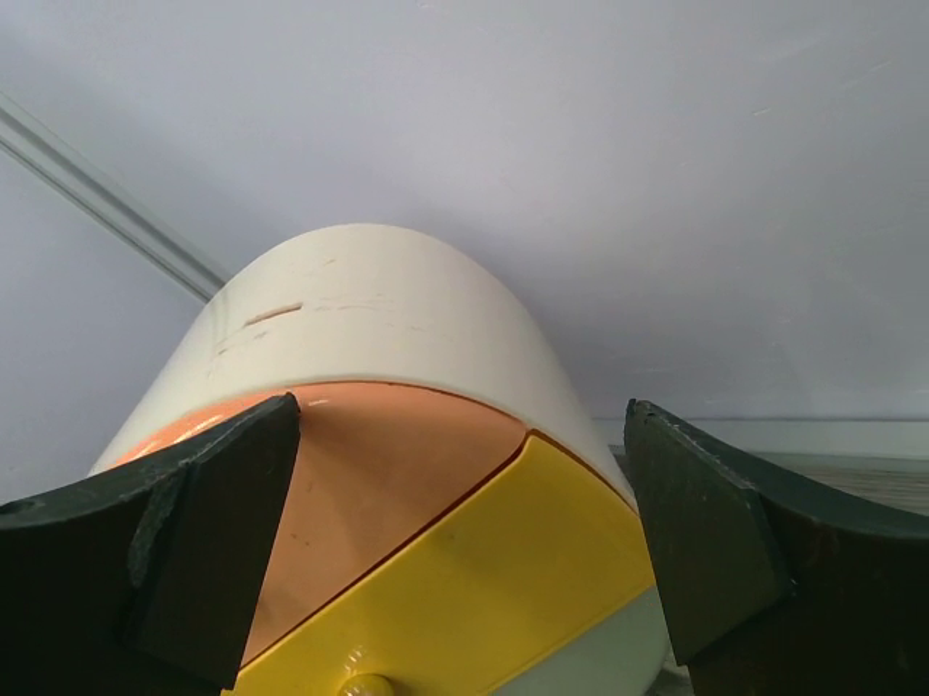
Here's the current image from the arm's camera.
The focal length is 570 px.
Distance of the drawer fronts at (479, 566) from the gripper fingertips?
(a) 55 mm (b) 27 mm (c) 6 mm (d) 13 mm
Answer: (a) 55 mm
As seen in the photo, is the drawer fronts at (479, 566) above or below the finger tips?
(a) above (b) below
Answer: (b) below
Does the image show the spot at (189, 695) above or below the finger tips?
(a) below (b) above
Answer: (a) below
